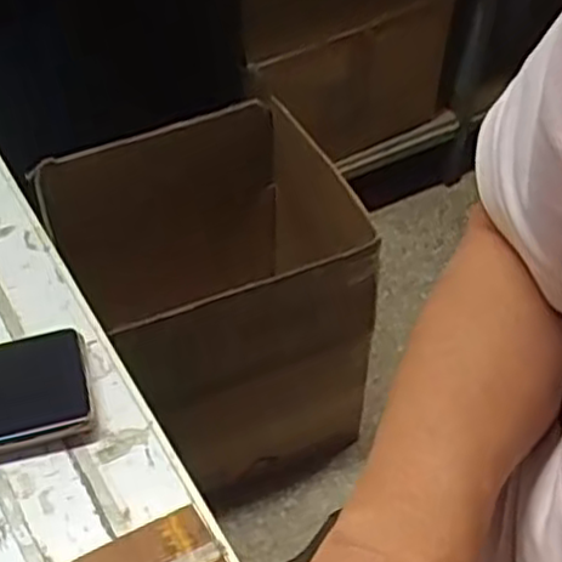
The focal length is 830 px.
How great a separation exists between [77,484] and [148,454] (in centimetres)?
4.3

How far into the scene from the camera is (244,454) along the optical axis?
1.188 metres

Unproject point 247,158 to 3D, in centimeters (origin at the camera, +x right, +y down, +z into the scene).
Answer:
(-5.1, -17.7, 124.4)

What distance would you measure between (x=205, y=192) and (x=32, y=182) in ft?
0.845

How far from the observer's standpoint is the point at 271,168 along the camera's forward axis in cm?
128.6

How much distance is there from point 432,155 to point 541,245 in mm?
1370

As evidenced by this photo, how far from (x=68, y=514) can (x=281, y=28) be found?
3.195 feet

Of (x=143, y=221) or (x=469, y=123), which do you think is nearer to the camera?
(x=143, y=221)

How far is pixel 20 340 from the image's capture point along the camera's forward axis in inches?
19.72

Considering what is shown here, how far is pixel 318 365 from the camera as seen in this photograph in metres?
1.143

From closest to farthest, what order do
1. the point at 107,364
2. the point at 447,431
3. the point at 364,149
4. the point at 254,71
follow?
the point at 447,431
the point at 107,364
the point at 254,71
the point at 364,149

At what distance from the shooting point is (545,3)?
1639 millimetres

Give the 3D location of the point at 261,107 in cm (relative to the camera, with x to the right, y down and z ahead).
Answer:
(-2.9, -24.4, 122.1)

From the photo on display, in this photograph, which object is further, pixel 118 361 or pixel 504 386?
pixel 118 361

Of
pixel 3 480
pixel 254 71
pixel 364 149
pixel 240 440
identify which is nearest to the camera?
pixel 3 480

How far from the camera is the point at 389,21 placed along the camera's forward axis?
1374 millimetres

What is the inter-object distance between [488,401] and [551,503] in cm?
4.8

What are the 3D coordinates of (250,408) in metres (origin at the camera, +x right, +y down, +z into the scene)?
(-0.042, 0.176, 1.125)

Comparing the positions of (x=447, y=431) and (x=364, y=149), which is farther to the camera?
(x=364, y=149)

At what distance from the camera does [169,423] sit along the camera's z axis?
41.66 inches

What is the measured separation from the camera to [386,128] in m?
1.528

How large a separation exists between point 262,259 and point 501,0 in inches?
25.00

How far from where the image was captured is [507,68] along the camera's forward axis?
1639mm
